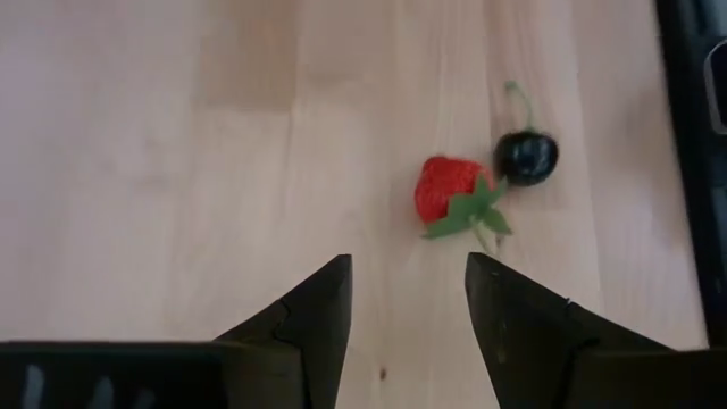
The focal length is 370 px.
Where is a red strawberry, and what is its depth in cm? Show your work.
Position in the image: (450, 174)
Edges: (414, 200), (480, 163)
Apparent span = sqrt((480 - 414)**2 + (200 - 163)**2) = 76 px
Real span ~ 2.9 cm
Distance = focal length * real span / apparent span = 370 * 2.9 / 76 = 14.1 cm
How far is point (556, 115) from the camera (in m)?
0.181
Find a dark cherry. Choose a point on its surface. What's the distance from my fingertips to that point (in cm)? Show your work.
Where the fingertips would meet: at (401, 272), depth ~ 11.0 cm
Dark cherry: at (526, 151), depth ~ 15.6 cm
Forward = object depth - fingertip depth = 15.6 - 11.0 = 4.6 cm
Right of the fingertips ~ 5.8 cm
Down from the fingertips ~ -4.3 cm
Total distance = sqrt(forward**2 + right**2 + down**2) = sqrt(4.6**2 + 5.8**2 + (-4.3)**2) = 8.6 cm
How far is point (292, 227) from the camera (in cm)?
16.1
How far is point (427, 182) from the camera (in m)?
0.146
